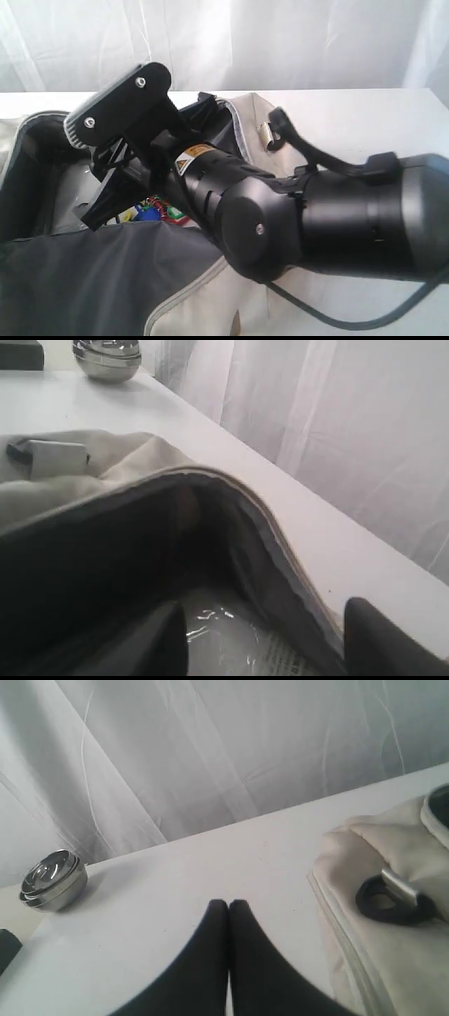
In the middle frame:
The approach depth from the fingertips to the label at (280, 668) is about 14.7 centimeters.
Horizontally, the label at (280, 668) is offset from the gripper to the right.
